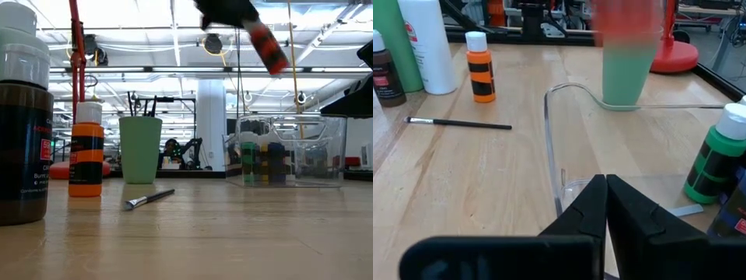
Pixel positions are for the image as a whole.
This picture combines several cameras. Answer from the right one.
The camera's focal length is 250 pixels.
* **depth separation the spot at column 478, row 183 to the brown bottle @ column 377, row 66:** 8.4 cm.
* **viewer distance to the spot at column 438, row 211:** 23.9 cm.
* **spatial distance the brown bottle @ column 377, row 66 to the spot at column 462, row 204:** 24.0 cm.
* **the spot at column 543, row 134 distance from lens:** 34.2 cm.
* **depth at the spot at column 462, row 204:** 24.5 cm.
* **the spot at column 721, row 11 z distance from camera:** 204.3 cm.
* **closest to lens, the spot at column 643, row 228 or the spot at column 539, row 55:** The spot at column 643, row 228.
